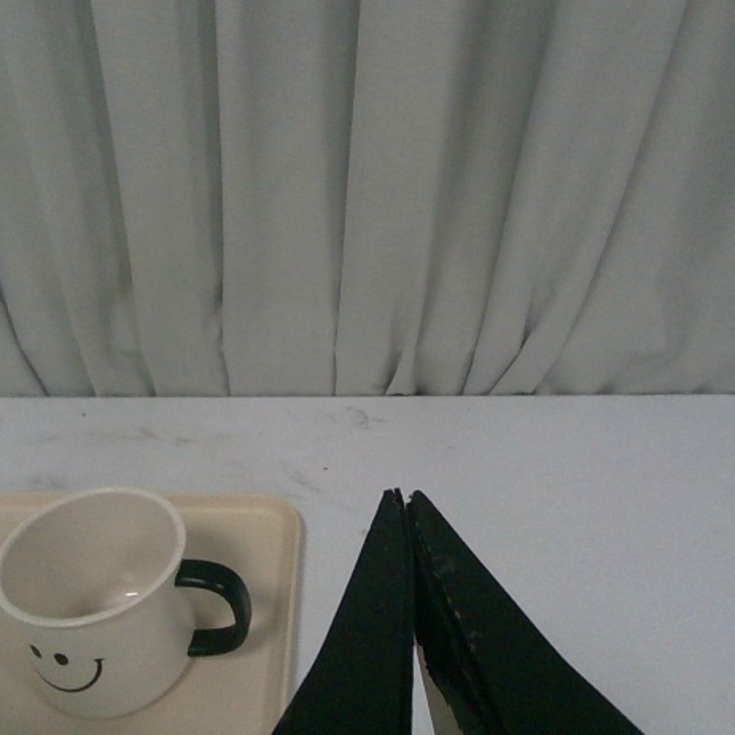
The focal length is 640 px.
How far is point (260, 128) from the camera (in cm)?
43.8
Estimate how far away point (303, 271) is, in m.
0.51
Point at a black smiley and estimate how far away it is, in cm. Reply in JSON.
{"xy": [59, 656], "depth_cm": 28.0}
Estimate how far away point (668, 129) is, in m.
0.44
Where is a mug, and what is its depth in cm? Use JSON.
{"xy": [88, 575], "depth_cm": 36.6}
